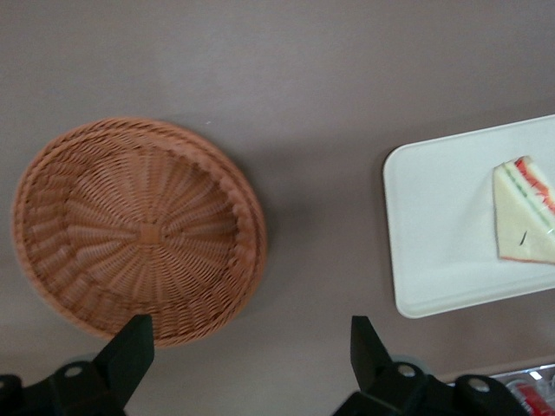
the tray located at x=442, y=225 ↔ the sandwich located at x=524, y=212 distance: 4 in
point-to-point distance the basket located at x=140, y=230–the spot at pixel x=390, y=315: 15 in
real distance the spot at pixel x=503, y=178 to the spot at pixel x=473, y=351: 12 in
the sandwich located at x=524, y=212 distance from viewpoint: 17 in
camera range to the basket located at x=140, y=230: 17 in
far object the spot at pixel x=77, y=106 vs the tray located at x=442, y=225: the tray located at x=442, y=225
